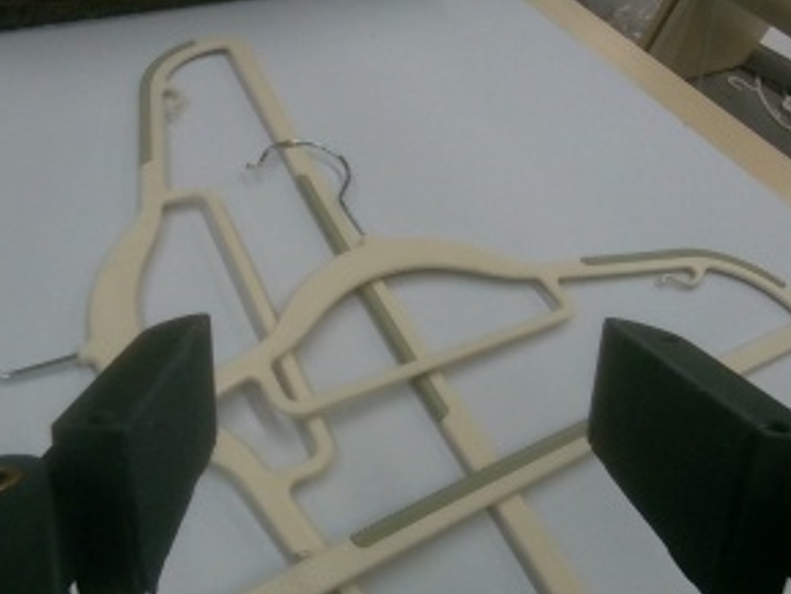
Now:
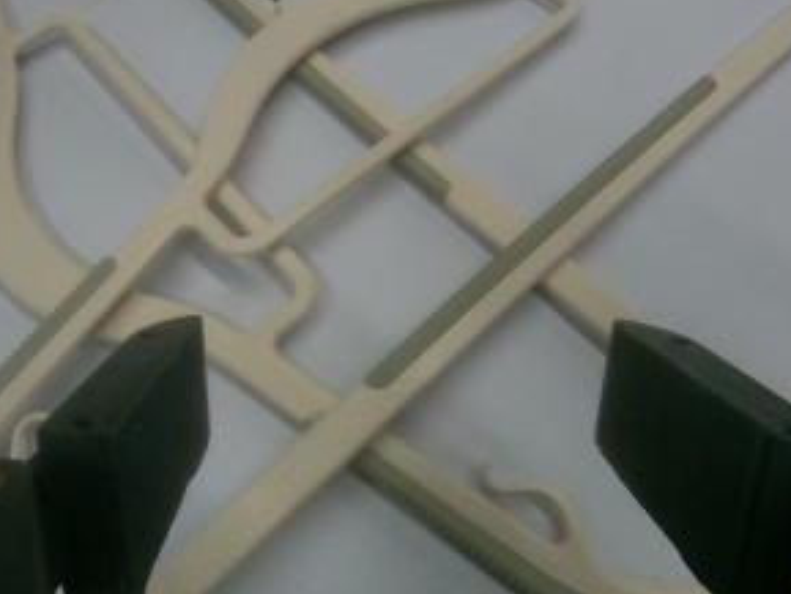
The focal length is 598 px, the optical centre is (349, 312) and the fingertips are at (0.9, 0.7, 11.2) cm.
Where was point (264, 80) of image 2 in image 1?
[338, 289]
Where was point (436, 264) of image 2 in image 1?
[423, 467]
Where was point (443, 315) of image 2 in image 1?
[418, 507]
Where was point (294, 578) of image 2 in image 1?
out of view
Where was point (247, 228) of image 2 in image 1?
[296, 395]
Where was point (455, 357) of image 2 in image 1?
[419, 542]
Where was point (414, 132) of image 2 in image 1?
[434, 364]
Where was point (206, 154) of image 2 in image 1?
[282, 329]
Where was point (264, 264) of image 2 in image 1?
[299, 426]
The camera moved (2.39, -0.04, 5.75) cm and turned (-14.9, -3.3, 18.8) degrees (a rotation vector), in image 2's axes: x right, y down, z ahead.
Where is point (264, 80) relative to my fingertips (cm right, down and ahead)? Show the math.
In image 1: (338, 289)
Lens distortion: small
Without the rotation = (338, 289) rotated by (14.9, 3.3, -18.8) degrees = (339, 130)
Disparity in x = 339 - 264 = 75 px
Pixels from centre = 339 - 349 = -10 px
Depth = (focal length * move right - pixels from centre * move ahead) / disparity = (598 * 2.39 - (-10) * 5.75) / 75 = (1429.22 - (-57.5)) / 75 = 1486.72 / 75 = 19.8 cm
Right of the camera = (x - centre x) * depth / focal length = (264 - 349) * 19.8 / 598 = -2.8 cm
Down from the camera = (y - centre y) * depth / focal length = (80 - 312) * 19.8 / 598 = -7.7 cm
From the fingertips = (right, down, depth) - fingertips = (-2.8, -7.7, 19.8) - (0.9, 0.7, 11.2) = (-3.7, -8.4, 8.6) cm
Would closing now pinch that exact spot? no
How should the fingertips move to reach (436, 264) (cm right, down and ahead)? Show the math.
In image 1: (423, 467)
Lens distortion: small
Without the rotation = (423, 467) rotated by (14.9, 3.3, -18.8) degrees = (476, 275)
Disparity in x = 476 - 436 = 40 px
Pixels from centre = 476 - 349 = 127 px
Depth = (focal length * move right - pixels from centre * move ahead) / disparity = (598 * 2.39 - 127 * 5.75) / 40 = (1429.22 - 730.25) / 40 = 698.97 / 40 = 17.5 cm
Right of the camera = (x - centre x) * depth / focal length = (436 - 349) * 17.5 / 598 = 2.5 cm
Down from the camera = (y - centre y) * depth / focal length = (264 - 312) * 17.5 / 598 = -1.4 cm
From the fingertips = (right, down, depth) - fingertips = (2.5, -1.4, 17.5) - (0.9, 0.7, 11.2) = (1.6, -2.1, 6.3) cm
Would closing now pinch that exact spot? no
